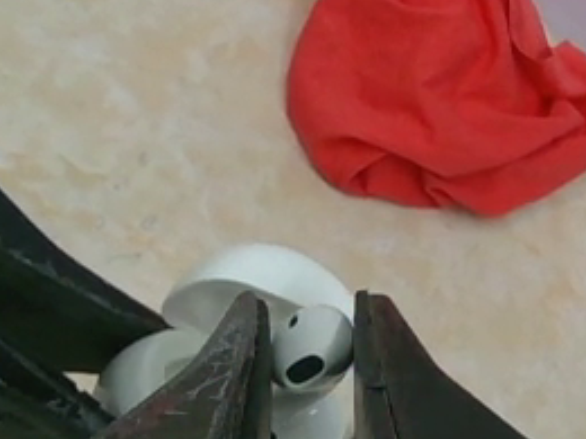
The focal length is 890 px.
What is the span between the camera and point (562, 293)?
1.872 feet

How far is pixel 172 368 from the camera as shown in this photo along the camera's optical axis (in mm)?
154

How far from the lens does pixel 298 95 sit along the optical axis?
525 millimetres

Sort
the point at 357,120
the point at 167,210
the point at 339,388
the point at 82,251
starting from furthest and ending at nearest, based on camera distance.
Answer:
the point at 357,120, the point at 167,210, the point at 82,251, the point at 339,388

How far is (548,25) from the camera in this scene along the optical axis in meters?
0.708

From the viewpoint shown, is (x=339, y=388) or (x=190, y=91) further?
(x=190, y=91)

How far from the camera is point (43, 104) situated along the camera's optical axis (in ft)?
1.514

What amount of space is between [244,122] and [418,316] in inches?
5.92

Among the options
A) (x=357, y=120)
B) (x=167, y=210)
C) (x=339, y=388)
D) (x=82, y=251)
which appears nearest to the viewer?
(x=339, y=388)

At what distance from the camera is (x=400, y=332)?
12.2 cm

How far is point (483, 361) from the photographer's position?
51.4cm

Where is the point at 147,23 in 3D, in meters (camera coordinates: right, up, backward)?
(-0.084, 0.115, -0.518)

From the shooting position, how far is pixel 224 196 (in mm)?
485

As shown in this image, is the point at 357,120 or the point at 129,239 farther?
the point at 357,120

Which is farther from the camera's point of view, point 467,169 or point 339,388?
point 467,169

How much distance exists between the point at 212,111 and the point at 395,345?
40.6cm

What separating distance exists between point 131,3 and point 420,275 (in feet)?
0.766

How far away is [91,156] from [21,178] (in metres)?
0.039

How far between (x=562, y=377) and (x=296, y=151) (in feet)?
0.698

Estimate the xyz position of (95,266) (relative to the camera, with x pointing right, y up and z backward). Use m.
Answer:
(-0.094, -0.022, -0.433)

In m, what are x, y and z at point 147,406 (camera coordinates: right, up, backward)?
(-0.016, -0.020, -0.097)

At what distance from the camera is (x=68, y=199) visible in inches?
17.46

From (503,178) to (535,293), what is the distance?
0.078 m
